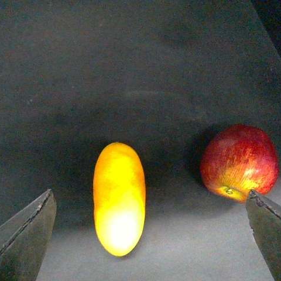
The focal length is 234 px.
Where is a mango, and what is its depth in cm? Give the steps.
Position in the image: (119, 198)
Endpoints: (119, 143), (119, 256)
Apparent span = 256 - 143 = 113 px
Real span ~ 11.5 cm
Depth = focal length * real span / apparent span = 234 * 11.5 / 113 = 23.8 cm
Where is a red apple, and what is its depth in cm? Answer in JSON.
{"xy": [239, 161], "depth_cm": 22.3}
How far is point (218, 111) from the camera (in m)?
0.313
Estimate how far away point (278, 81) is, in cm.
32.6
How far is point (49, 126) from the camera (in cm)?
31.7
